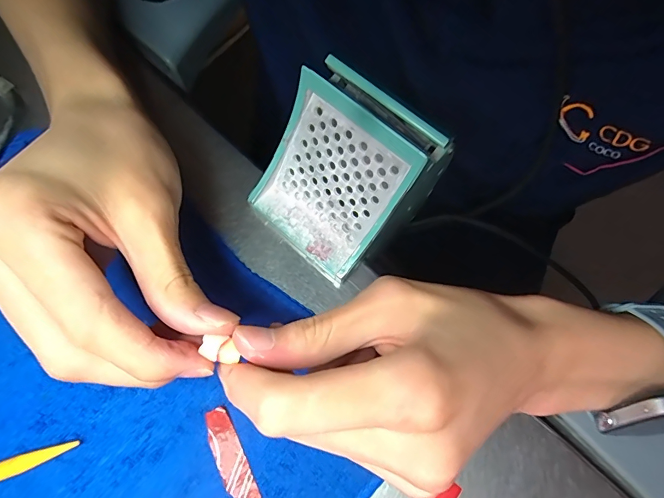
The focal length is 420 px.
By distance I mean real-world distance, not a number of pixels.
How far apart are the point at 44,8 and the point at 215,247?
5.92 inches

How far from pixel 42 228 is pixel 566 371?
0.690 ft

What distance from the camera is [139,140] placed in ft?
0.583

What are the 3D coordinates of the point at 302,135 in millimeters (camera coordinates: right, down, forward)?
(-16, -61, 224)

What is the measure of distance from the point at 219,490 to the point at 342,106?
0.655ft

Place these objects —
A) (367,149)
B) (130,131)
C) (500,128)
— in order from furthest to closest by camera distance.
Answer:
(500,128), (367,149), (130,131)

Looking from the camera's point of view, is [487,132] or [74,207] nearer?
[74,207]

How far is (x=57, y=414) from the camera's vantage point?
0.220m

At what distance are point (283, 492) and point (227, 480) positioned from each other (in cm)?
2.9

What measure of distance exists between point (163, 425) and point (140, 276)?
10.2cm

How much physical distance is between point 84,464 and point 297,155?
0.641ft

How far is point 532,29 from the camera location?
0.733 feet

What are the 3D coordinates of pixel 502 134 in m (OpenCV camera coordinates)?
(0.120, -0.080, 0.291)

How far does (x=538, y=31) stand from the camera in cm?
22.4

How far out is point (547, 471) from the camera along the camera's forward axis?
0.214 meters

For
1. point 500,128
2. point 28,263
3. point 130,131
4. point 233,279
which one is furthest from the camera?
point 500,128

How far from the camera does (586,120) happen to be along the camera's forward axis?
26.2cm

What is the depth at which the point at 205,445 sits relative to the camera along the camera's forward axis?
21.5 cm

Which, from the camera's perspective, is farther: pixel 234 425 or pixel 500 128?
pixel 500 128

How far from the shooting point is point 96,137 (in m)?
0.168

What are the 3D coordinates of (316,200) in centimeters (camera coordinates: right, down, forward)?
(-0.9, -2.8, 23.6)

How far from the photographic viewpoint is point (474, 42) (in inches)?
9.42
